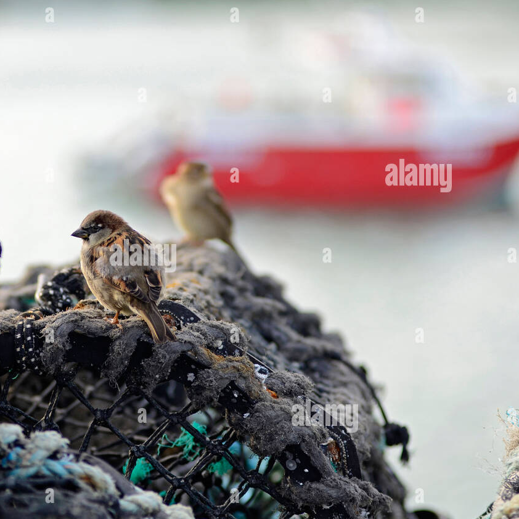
If I'm looking through this camera, how far away is the point at (223,385), in centimetres? Roughly is fine. Answer in JSON.
Answer:
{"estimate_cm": 98}
Where along the depth axis is the house sparrow located at (122,269), counting from the camera, in centimetres? Roughly is fine. Answer in JSON.
Answer:
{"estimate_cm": 112}
What distance separates the house sparrow located at (122,269) from the point at (223,385), in centimetres? Roughly is fine. Answer in JSON.
Answer:
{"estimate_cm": 18}
Any idea how far the point at (130,248) is from the point at (40,476), in centimetres? Roughly is fine. Answer in JSON.
Answer:
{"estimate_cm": 30}
quick q: the point at (37,479) farther from cam than the point at (130,248)? Answer in JSON.
Answer:
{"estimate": false}
